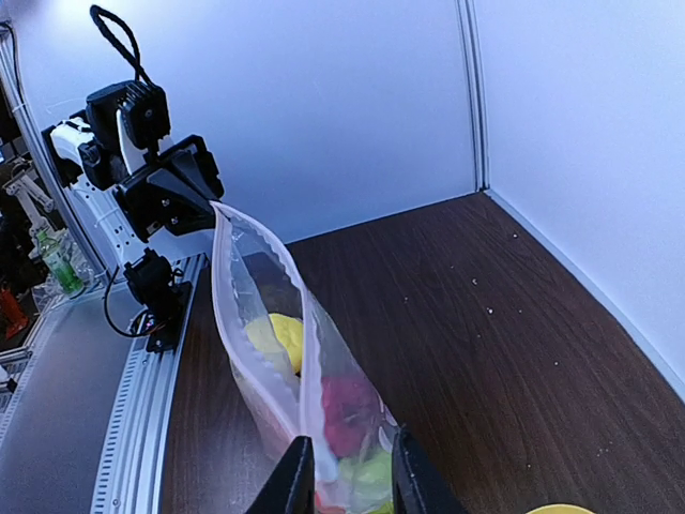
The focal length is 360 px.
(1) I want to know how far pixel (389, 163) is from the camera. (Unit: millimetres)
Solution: Maybe 809 mm.
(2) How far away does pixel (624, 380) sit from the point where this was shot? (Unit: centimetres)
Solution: Roughly 36.6 cm from the viewpoint.
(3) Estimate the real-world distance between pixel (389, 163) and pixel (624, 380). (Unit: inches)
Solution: About 25.3 in.
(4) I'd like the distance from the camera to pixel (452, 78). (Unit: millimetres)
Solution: Roughly 729 mm.
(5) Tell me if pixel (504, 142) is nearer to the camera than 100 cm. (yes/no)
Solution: yes
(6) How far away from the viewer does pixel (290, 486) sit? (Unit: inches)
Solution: The depth is 2.6 in.
